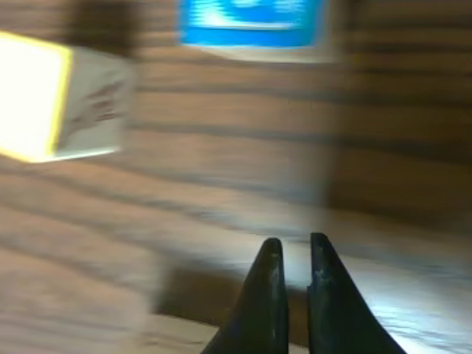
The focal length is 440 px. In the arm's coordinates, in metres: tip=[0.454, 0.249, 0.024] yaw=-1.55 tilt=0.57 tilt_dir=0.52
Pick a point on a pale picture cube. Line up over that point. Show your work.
Pale picture cube: pixel (48, 90)
Going straight down, the gripper lands at: (314, 247)
Gap right in the image ≈ -0.061 m
Gap up in the image ≈ 0.041 m
Image right, in the arm's axes = (cos(yaw), sin(yaw)) = (cos(-1.55), sin(-1.55)) = (0.021, -1.000)
Image up, in the arm's axes = (-sin(yaw), cos(yaw)) = (1.000, 0.021)
Move = gap right × image right + gap up × image up = -0.061 × (0.021, -1.000) + 0.041 × (1.000, 0.021) = (0.040, 0.062) m
Target = tip + move = (0.454, 0.249) + (0.040, 0.062) = (0.494, 0.311) m
Distance to move = √(0.040² + 0.062²) = 0.074 m
Already lined up (within 0.02 m)? 0.074 ≥ 0.02, so no
